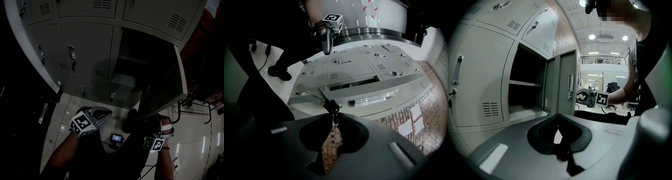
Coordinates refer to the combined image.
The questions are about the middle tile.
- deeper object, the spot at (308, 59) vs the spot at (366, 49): the spot at (308, 59)
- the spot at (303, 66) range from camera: 0.81 metres
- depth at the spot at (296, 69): 0.70 metres
